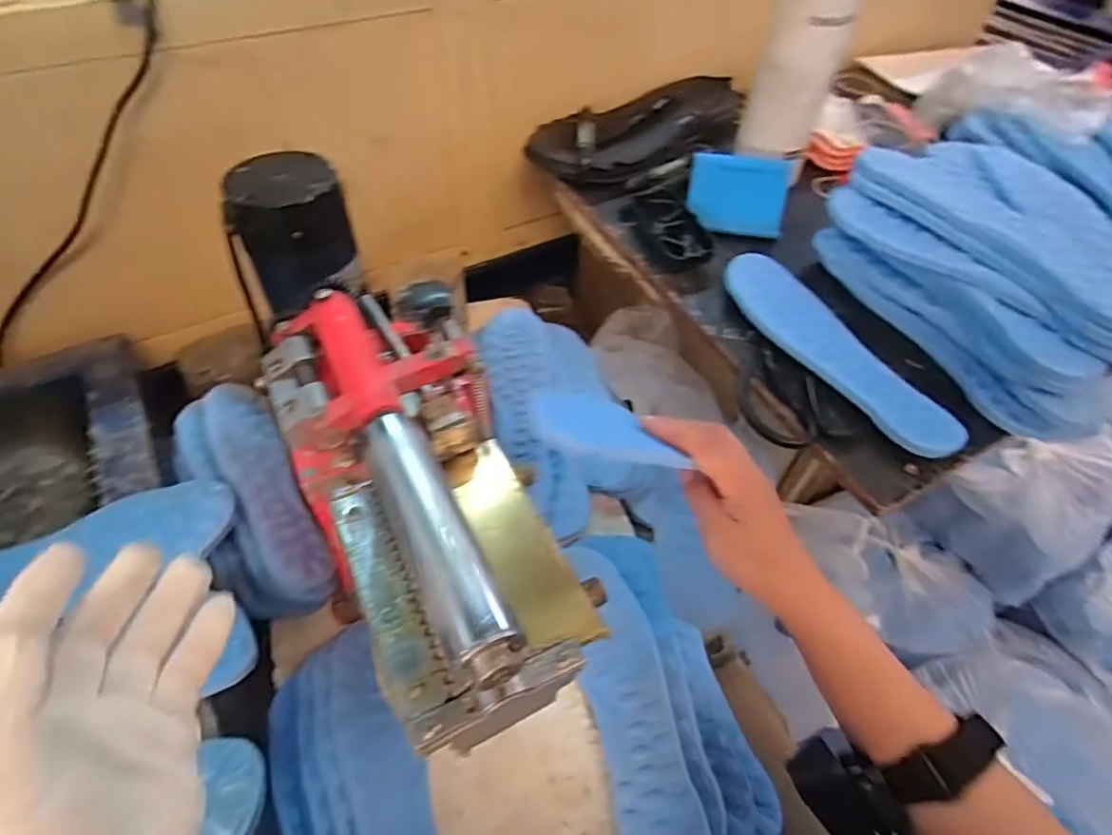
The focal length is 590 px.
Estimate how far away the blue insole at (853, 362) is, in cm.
51.0
